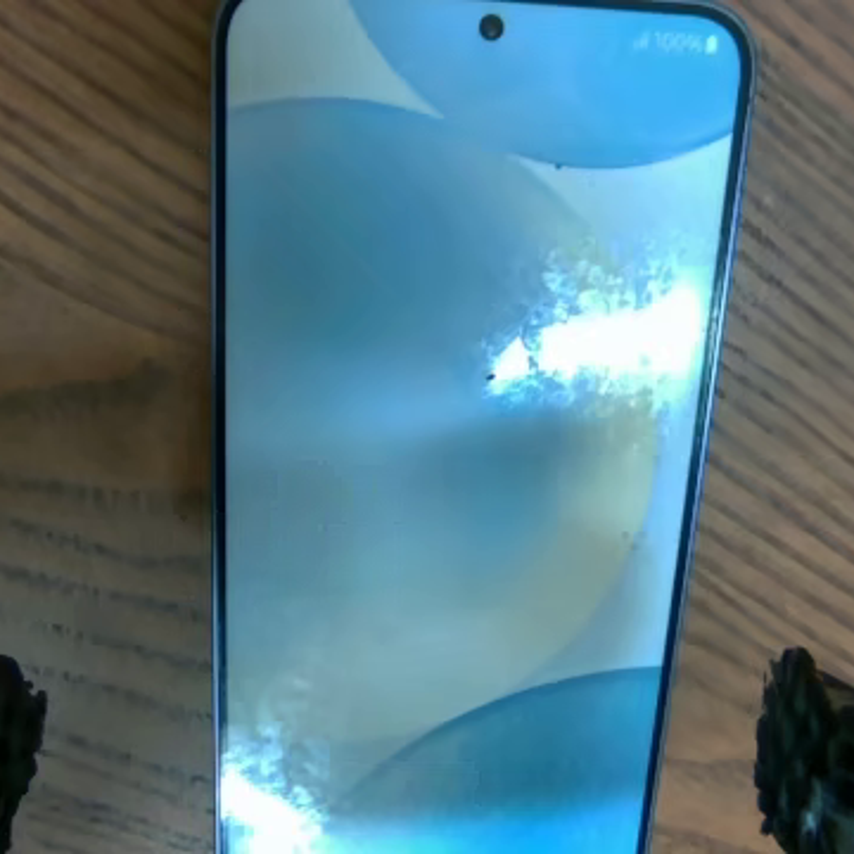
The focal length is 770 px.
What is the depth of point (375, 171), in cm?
11.0
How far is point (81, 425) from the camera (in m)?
0.122
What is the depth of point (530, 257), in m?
0.114
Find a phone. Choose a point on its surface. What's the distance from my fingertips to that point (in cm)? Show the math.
Where the fingertips would meet: pixel (400, 701), depth: about 9.5 cm
Phone: pixel (478, 167), depth: about 11.1 cm
Forward = object depth - fingertip depth = 11.1 - 9.5 = 1.6 cm
Right of the fingertips: about 1.1 cm
Down from the fingertips: about -7.1 cm
Straight-line distance = sqrt(forward^2 + right^2 + down^2) = sqrt(1.6^2 + 1.1^2 + (-7.1)^2) = 7.4 cm
